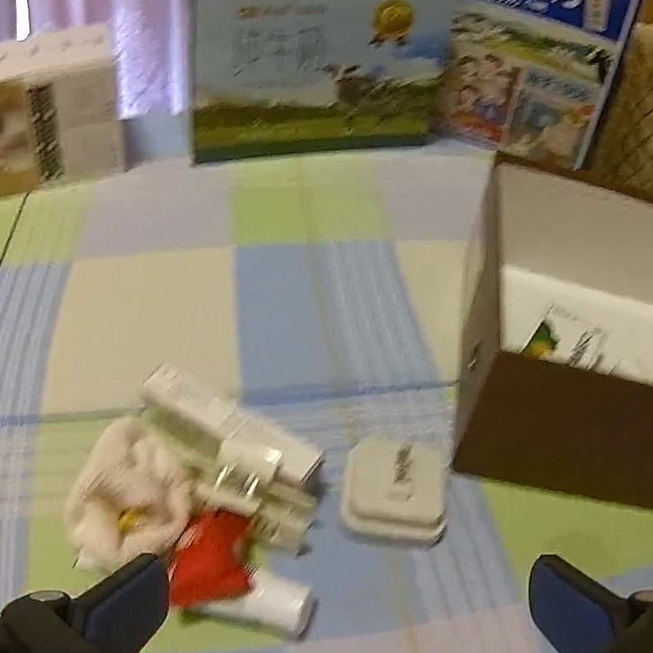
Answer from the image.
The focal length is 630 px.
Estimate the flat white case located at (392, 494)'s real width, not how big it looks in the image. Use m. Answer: 0.063 meters
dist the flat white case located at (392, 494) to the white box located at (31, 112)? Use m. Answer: 0.480 meters
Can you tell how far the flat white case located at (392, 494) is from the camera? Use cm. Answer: 36.3 centimeters
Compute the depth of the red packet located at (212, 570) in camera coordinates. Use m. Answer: 0.309 meters
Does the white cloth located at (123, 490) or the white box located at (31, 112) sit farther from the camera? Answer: The white box
